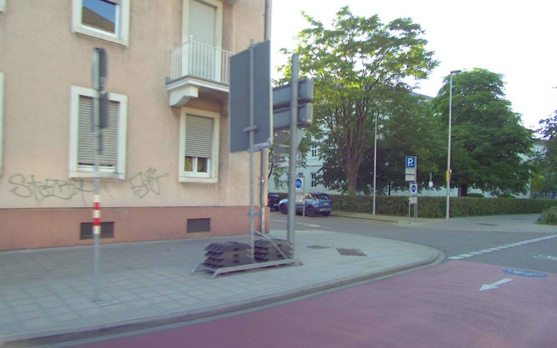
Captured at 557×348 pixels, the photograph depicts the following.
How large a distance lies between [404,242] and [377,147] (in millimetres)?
20557

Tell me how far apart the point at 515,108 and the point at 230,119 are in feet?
130

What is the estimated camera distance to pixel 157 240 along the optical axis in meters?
10.2

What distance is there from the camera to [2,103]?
7.90 metres

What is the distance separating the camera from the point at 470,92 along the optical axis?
129ft

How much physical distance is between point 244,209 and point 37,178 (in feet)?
20.4

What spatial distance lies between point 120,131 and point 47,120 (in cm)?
176

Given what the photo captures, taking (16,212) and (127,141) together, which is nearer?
(16,212)

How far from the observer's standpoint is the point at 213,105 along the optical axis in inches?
470

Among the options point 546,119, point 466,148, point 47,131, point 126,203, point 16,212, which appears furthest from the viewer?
point 466,148

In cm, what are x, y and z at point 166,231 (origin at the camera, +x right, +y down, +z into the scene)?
(-317, 154, 1063)

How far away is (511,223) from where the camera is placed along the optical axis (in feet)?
71.7

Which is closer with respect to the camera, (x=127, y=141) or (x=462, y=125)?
(x=127, y=141)

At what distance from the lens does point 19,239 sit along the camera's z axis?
26.3ft

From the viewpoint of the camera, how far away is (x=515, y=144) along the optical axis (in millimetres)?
35377

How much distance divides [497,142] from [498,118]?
227cm

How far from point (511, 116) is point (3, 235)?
40.1 m

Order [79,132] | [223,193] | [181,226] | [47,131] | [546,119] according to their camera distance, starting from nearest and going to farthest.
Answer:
[47,131] < [79,132] < [181,226] < [223,193] < [546,119]

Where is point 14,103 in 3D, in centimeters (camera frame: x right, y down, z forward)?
(-581, -150, 808)

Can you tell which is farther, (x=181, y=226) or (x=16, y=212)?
(x=181, y=226)

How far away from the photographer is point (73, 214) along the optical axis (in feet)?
29.2

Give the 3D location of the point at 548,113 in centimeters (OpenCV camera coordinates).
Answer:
(1937, -414, 3015)

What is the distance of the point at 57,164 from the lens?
28.6 ft
